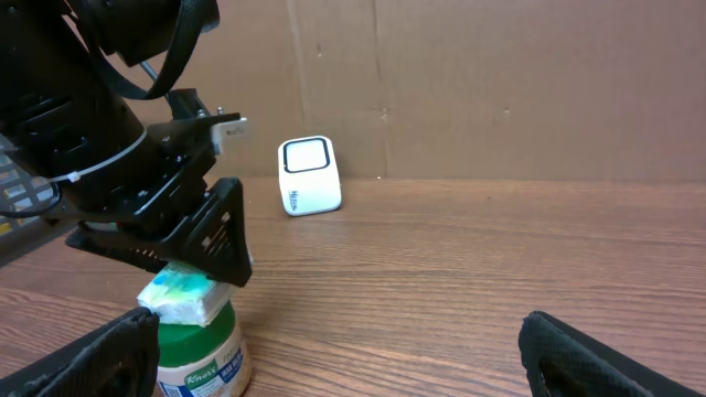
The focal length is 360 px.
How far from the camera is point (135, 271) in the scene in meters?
0.464

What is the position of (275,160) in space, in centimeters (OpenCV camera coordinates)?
(-14.9, -7.3, 71.6)

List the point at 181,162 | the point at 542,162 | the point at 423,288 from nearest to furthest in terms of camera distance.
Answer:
the point at 181,162, the point at 423,288, the point at 542,162

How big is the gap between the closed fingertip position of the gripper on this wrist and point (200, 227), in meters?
0.140

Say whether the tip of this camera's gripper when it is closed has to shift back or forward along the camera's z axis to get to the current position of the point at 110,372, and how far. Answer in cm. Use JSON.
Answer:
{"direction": "back", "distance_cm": 1.9}

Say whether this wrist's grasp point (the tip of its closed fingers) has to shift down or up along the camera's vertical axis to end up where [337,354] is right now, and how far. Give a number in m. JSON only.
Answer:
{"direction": "down", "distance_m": 0.102}

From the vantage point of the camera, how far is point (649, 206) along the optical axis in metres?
0.463

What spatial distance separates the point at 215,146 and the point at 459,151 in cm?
43.9

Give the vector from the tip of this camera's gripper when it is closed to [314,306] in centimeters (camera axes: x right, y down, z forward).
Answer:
(-3.6, 7.7, 27.3)

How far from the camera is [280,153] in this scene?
1.897 feet

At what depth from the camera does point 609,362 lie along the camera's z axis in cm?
6.6

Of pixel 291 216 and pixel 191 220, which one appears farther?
pixel 291 216

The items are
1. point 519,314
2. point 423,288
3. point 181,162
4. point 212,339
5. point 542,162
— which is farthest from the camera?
point 542,162

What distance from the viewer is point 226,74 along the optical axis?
666mm

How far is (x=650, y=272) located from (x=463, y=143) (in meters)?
0.301

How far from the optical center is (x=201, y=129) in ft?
0.788

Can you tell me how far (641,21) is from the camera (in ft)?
1.451

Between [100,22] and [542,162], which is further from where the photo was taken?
[542,162]

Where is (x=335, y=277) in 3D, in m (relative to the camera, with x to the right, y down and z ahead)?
(-0.016, 0.091, 0.407)

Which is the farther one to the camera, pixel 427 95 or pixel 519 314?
pixel 427 95

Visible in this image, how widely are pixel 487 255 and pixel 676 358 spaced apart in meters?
0.177

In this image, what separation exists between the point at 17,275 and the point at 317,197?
1.403 ft

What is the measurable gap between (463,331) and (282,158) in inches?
14.76

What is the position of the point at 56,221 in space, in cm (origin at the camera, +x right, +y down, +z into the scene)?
(-17.9, 1.5, 21.6)

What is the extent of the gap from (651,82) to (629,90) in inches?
0.95

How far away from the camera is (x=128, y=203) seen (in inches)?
7.55

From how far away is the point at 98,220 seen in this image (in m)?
0.192
